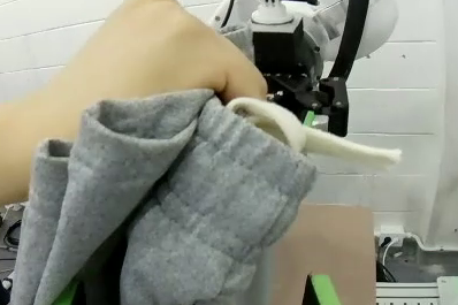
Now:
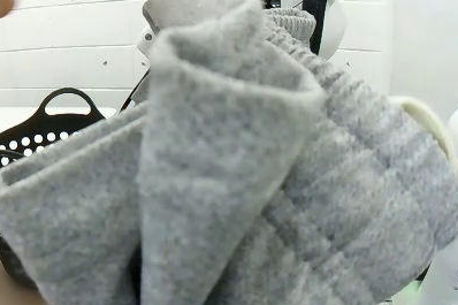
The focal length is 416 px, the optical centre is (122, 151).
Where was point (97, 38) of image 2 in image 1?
hidden
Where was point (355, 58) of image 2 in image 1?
[410, 49]
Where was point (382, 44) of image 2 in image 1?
[437, 33]
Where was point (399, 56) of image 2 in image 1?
[455, 45]
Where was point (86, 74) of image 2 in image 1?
hidden
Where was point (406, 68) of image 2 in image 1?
out of view
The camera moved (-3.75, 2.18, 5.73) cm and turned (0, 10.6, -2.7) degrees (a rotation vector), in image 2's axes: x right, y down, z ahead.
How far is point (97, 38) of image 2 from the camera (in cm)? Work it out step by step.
In image 1: hidden, so can't triangulate
Estimated depth ≈ 171.3 cm
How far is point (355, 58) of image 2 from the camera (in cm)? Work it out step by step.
In image 1: (410, 49)
Lens distortion: too large to triangulate
Estimated depth ≈ 144.3 cm
